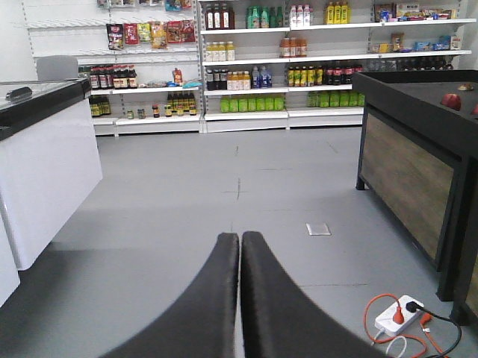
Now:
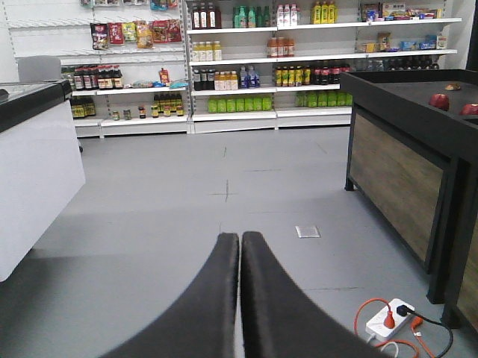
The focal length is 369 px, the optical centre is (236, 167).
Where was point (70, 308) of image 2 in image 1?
[87, 298]
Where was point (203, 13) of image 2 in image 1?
[217, 14]
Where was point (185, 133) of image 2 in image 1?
[197, 132]
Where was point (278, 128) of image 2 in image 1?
[289, 128]
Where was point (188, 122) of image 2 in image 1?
[200, 121]
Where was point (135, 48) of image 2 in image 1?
[150, 48]
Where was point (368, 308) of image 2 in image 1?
[378, 303]
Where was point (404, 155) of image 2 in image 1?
[415, 154]
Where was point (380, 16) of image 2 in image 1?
[394, 16]
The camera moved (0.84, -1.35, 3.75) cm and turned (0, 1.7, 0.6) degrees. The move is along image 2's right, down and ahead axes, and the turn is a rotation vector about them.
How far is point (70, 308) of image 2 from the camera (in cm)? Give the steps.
Same point in image 1: (87, 298)
Lens distortion: small
Corrected for the turn = (87, 298) rotated by (0, -1.7, -0.6) degrees = (76, 301)
Shift in y = 301 - 308 = -7 px, too small to triangulate
Estimated depth ≈ 151.5 cm
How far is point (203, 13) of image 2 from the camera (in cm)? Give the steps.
Same point in image 1: (217, 14)
Lens distortion: small
Corrected for the turn = (217, 14) rotated by (0, -1.7, -0.6) degrees = (204, 14)
Shift in x = 204 - 203 = 1 px, too small to triangulate
Estimated depth ≈ 362.2 cm
